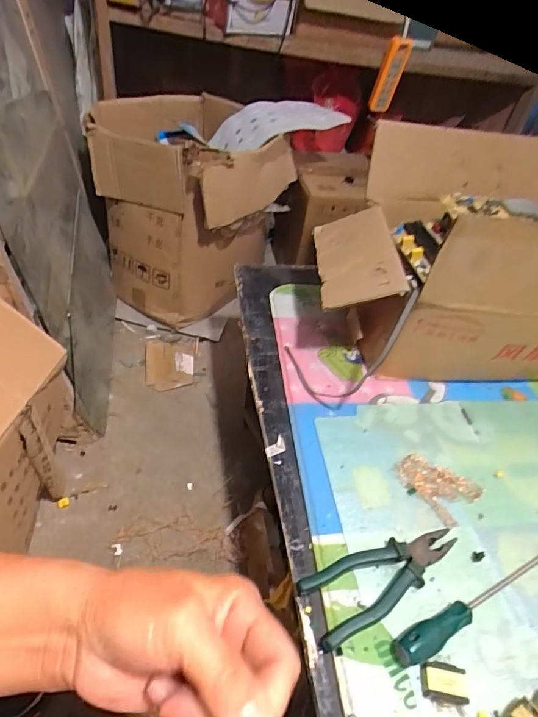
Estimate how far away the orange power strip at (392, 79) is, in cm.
129.7
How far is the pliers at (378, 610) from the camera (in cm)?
49.2
